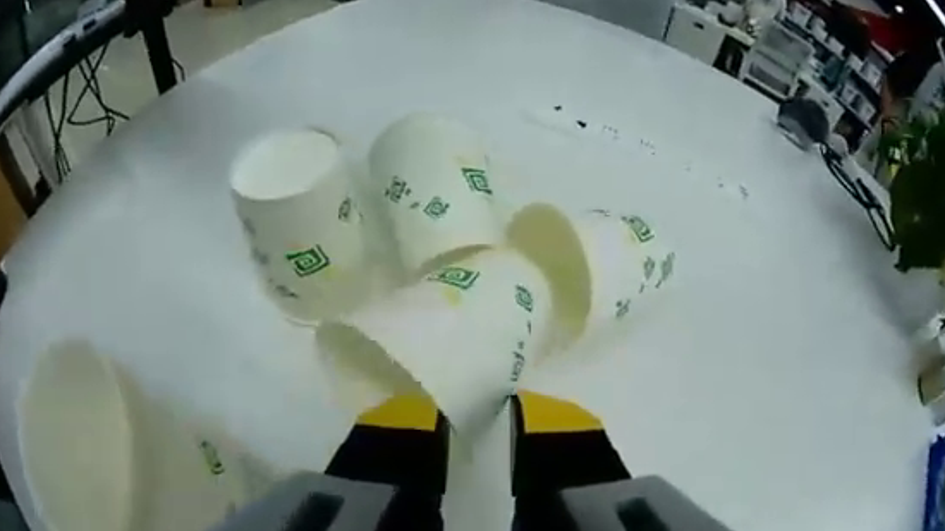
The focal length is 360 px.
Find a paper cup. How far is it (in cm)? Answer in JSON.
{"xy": [428, 162], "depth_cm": 17.8}
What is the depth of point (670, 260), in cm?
17.2
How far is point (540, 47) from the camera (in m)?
0.514
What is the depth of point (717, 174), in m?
0.334
